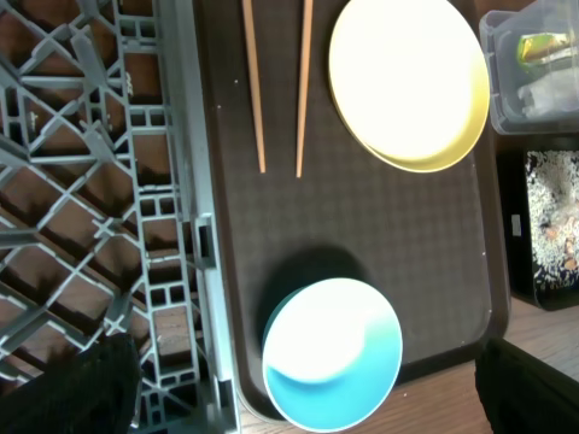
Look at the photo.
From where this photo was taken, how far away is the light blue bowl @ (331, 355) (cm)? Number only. 34.9
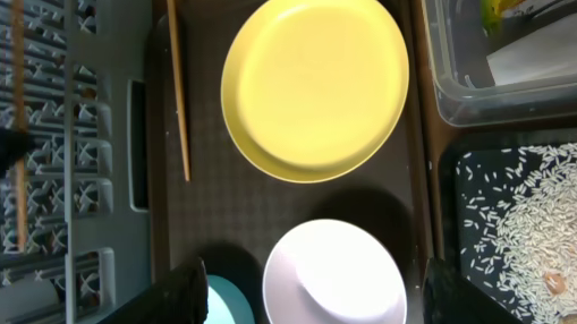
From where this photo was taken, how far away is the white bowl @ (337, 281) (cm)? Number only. 32.7
